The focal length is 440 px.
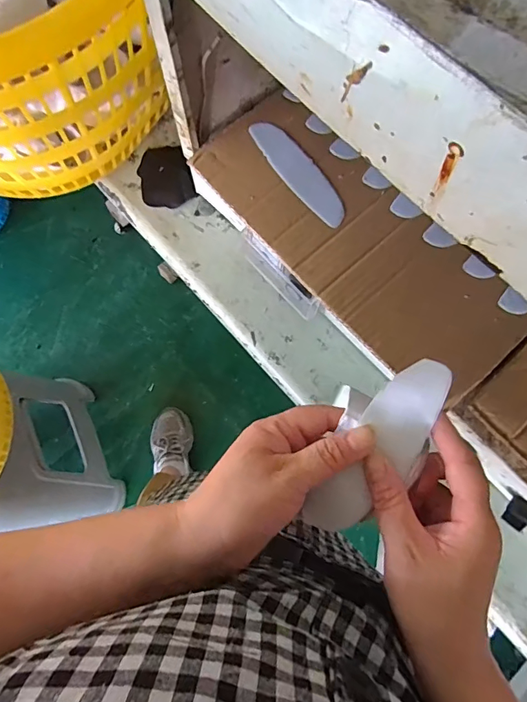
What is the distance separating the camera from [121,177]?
23.61 inches

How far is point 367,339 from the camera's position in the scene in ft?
1.485

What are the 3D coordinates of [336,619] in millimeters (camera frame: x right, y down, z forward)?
(41, 152, 251)

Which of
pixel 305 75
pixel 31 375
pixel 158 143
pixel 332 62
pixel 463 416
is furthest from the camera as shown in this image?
pixel 31 375

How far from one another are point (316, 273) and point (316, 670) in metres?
0.357

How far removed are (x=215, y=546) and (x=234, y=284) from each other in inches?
14.93

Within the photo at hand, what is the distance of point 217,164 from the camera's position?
49.0 centimetres

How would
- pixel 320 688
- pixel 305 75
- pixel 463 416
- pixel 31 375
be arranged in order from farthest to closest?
pixel 31 375
pixel 463 416
pixel 305 75
pixel 320 688

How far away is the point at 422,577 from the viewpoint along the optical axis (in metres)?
0.240

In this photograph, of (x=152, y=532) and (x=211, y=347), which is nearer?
(x=152, y=532)

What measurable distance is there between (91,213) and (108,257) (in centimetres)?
15.4

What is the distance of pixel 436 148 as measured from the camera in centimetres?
21.6

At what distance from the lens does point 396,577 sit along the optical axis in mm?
247

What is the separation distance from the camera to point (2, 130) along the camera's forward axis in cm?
41.3

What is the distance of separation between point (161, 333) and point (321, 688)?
3.853 ft

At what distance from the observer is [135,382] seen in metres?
1.272

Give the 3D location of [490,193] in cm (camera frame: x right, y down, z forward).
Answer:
(11.0, -7.7, 21.5)

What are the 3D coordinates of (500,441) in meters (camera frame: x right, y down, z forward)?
(0.235, 0.090, 0.440)

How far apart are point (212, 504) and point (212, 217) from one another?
43.2 centimetres

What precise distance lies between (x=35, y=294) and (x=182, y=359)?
0.507 metres

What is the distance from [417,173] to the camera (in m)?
0.241

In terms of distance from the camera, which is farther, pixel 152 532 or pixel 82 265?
pixel 82 265
